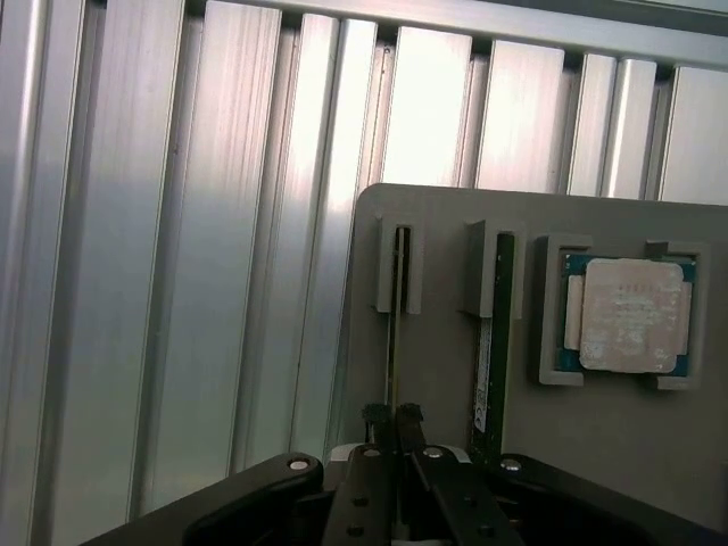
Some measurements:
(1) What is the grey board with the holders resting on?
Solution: The grey board is on a ridged, shiny metal surface.
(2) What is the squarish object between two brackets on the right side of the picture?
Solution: A computer processor chip
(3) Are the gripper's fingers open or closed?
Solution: Closed, or nearly so
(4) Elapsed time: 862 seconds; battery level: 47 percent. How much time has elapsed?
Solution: The elapsed time is 862 seconds.
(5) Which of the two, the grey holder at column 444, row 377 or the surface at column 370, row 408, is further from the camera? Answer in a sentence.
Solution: The grey holder at column 444, row 377 is the farther one.
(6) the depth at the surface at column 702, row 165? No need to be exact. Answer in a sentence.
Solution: The camera is 19 centimetres from the surface at column 702, row 165.
